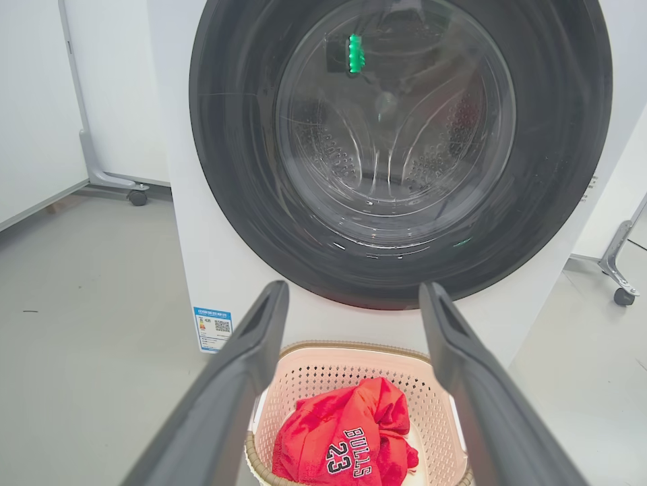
Prompt: distance from the surface at (344, 81) to the surface at (365, 403)?
[A] 41.1 centimeters [B] 81.9 centimeters
Response: [A]

Prompt: Which is nearer to the camera, would you say: the surface at (344, 81) or the surface at (36, 420)?
[A] the surface at (36, 420) [B] the surface at (344, 81)
Response: [B]

Prompt: Given the surface at (626, 346) and the surface at (238, 92), return the one closer to the camera.
[A] the surface at (626, 346) [B] the surface at (238, 92)
Response: [B]

Prompt: Taking depth into account, what's the distance between the surface at (547, 163) and the surface at (626, 346)?
[A] 145.1 centimeters [B] 71.5 centimeters
Response: [B]

